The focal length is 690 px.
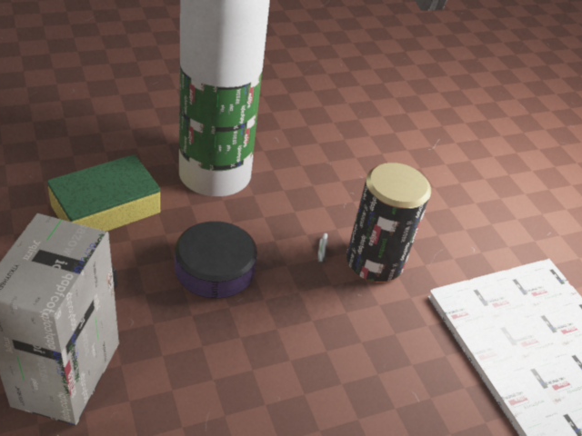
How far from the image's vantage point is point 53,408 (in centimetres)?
58.0

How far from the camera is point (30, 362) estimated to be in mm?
536

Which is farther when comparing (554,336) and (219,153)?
(219,153)

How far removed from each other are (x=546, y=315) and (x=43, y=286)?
0.511 meters

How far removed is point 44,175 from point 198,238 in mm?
223

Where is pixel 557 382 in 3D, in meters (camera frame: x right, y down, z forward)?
(0.262, 0.162, 0.670)

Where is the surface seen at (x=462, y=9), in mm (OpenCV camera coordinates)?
(312, -380, 1243)

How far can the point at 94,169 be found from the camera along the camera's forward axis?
768 mm

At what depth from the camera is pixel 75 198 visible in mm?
732

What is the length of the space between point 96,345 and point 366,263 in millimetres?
290

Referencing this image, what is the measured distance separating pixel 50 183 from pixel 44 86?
0.240 meters

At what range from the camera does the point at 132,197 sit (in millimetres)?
744

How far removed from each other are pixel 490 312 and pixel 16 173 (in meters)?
0.557

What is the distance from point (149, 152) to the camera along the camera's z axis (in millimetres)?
858

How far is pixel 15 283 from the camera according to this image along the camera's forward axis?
50.0 centimetres

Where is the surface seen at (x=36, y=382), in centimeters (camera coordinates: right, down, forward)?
(-20.5, 13.3, 55.6)

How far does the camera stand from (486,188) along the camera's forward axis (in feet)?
2.912

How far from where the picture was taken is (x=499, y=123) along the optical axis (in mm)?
996

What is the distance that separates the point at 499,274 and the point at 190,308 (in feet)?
1.128
